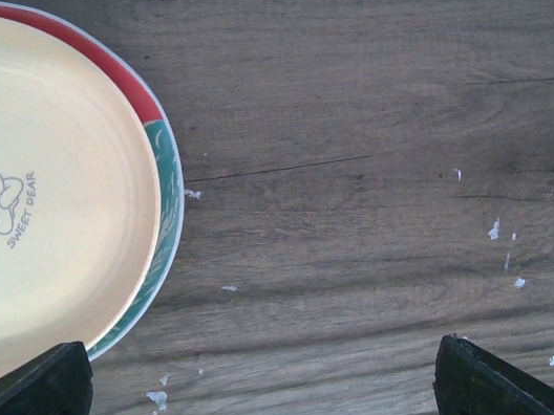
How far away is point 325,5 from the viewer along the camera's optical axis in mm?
311

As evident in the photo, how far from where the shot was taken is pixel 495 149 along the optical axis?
1.076 feet

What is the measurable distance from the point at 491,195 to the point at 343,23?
0.571 ft

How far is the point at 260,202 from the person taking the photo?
0.953ft

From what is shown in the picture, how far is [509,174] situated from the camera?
0.328 metres

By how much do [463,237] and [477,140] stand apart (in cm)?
7.6

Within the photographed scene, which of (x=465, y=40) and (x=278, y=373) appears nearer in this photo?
(x=278, y=373)

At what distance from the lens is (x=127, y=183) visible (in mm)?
237

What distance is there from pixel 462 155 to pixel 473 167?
1.3 cm

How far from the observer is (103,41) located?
27.8cm

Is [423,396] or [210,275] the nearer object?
[210,275]

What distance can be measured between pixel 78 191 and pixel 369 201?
0.198 meters

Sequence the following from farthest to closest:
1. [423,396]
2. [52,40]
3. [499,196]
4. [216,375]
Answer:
[499,196] → [423,396] → [216,375] → [52,40]

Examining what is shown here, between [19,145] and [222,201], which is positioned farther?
[222,201]

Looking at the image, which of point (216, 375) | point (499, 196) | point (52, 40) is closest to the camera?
point (52, 40)

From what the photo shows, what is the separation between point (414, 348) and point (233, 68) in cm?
24.3

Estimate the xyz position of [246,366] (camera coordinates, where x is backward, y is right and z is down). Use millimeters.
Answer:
(-280, -22, 110)

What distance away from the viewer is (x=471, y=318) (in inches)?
12.35

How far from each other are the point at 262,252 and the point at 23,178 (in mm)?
156

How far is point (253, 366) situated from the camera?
0.922 feet

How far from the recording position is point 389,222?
0.307m

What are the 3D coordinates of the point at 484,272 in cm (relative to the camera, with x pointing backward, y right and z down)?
(-31.8, 15.8, 5.0)

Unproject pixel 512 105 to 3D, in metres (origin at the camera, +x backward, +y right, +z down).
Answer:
(-0.333, 0.187, -0.081)
